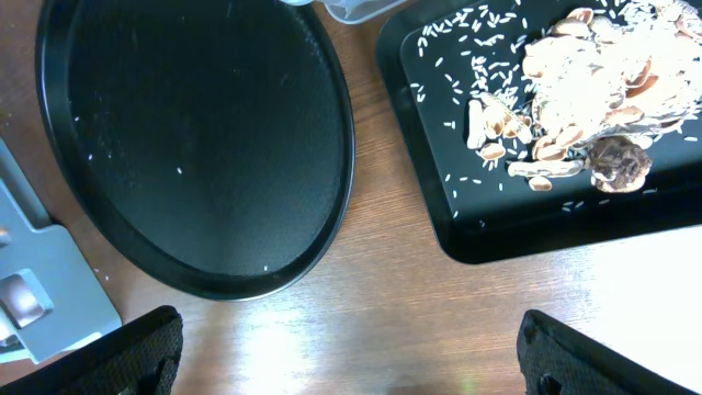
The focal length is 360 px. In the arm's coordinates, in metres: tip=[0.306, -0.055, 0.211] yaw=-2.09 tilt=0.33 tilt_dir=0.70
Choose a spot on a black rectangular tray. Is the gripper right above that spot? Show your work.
Black rectangular tray: at (512, 223)
Where the gripper would land: (428, 163)
Error right in the image: about 0.069 m
Error up in the image: about -0.047 m
Image right, in the arm's axes = (cos(yaw), sin(yaw)) = (cos(-2.09), sin(-2.09)) = (-0.496, -0.868)
Image up, in the arm's axes = (-sin(yaw), cos(yaw)) = (0.868, -0.496)
Move = error right * image right + error up * image up = 0.069 * (-0.496, -0.868) + (-0.047) * (0.868, -0.496) = (-0.075, -0.037) m
Goal = tip + move = (0.306, -0.055) + (-0.075, -0.037) = (0.231, -0.092) m
Length of the move = sqrt((-0.075)^2 + (-0.037)^2) = 0.084 m
Lined up (within 0.02 m)? 0.084 >= 0.02, so no
